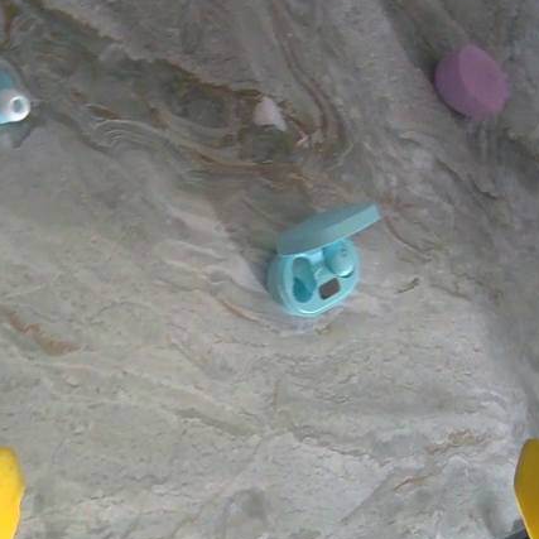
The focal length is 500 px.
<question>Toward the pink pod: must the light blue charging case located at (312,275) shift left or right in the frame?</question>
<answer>Right.</answer>
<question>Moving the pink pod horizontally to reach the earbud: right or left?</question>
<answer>Left.</answer>
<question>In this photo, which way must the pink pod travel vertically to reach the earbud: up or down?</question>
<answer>Down.</answer>
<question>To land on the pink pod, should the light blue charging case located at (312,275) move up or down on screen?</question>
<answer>Up.</answer>
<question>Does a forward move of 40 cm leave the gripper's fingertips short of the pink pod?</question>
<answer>No.</answer>
